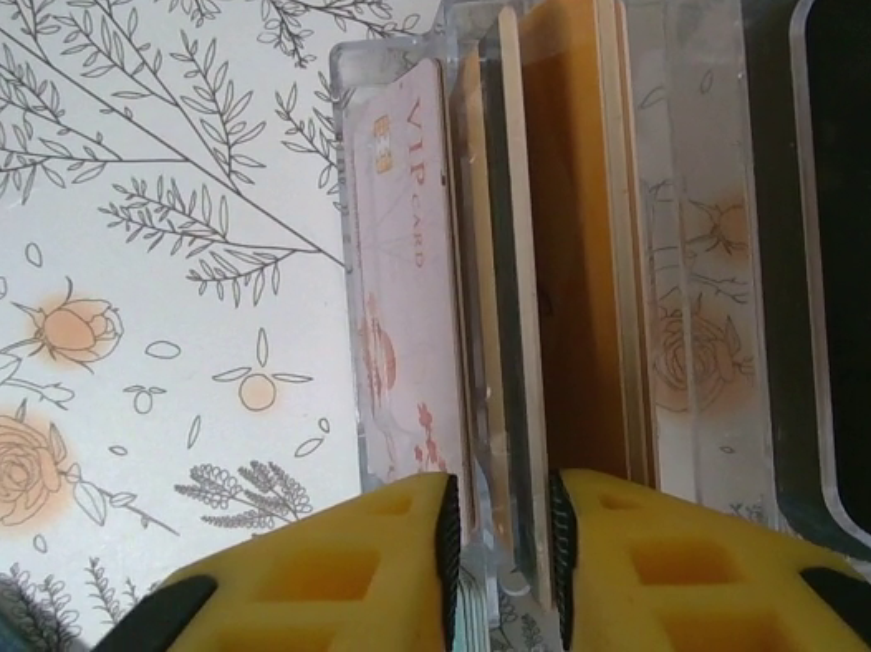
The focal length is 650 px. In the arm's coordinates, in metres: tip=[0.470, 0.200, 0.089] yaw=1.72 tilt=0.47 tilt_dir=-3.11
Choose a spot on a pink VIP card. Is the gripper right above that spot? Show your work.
Pink VIP card: pixel (408, 321)
Where the gripper would land: (506, 500)
Gap right in the picture ≈ -0.016 m
Gap up in the picture ≈ 0.025 m
Picture right, in the arm's axes = (cos(yaw), sin(yaw)) = (cos(1.72), sin(1.72)) = (-0.149, 0.989)
Picture up, in the arm's axes = (-sin(yaw), cos(yaw)) = (-0.989, -0.149)
Move = gap right × picture right + gap up × picture up = -0.016 × (-0.149, 0.989) + 0.025 × (-0.989, -0.149) = (-0.022, -0.020) m
Goal = tip + move = (0.470, 0.200) + (-0.022, -0.020) = (0.448, 0.180) m
Length of the move = √((-0.022)² + (-0.020)²) = 0.030 m
Lined up (within 0.02 m)? 0.030 ≥ 0.02, so no
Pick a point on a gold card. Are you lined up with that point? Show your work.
Gold card: pixel (580, 222)
Where the gripper would land: (506, 500)
Gap right in the picture ≈ 0.011 m
Gap up in the picture ≈ 0.041 m
Picture right, in the arm's axes = (cos(yaw), sin(yaw)) = (cos(1.72), sin(1.72)) = (-0.149, 0.989)
Picture up, in the arm's axes = (-sin(yaw), cos(yaw)) = (-0.989, -0.149)
Move = gap right × picture right + gap up × picture up = 0.011 × (-0.149, 0.989) + 0.041 × (-0.989, -0.149) = (-0.042, 0.005) m
Goal = tip + move = (0.470, 0.200) + (-0.042, 0.005) = (0.428, 0.205) m
Length of the move = √((-0.042)² + 0.005²) = 0.042 m
Lined up (within 0.02 m)? 0.042 ≥ 0.02, so no
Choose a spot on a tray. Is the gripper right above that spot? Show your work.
Tray: pixel (692, 189)
Where the gripper would land: (506, 500)
Gap right in the picture ≈ 0.055 m
Gap up in the picture ≈ 0.054 m
Picture right, in the arm's axes = (cos(yaw), sin(yaw)) = (cos(1.72), sin(1.72)) = (-0.149, 0.989)
Picture up, in the arm's axes = (-sin(yaw), cos(yaw)) = (-0.989, -0.149)
Move = gap right × picture right + gap up × picture up = 0.055 × (-0.149, 0.989) + 0.054 × (-0.989, -0.149) = (-0.062, 0.046) m
Goal = tip + move = (0.470, 0.200) + (-0.062, 0.046) = (0.408, 0.246) m
Length of the move = √((-0.062)² + 0.046²) = 0.077 m
Lined up (within 0.02 m)? 0.077 ≥ 0.02, so no
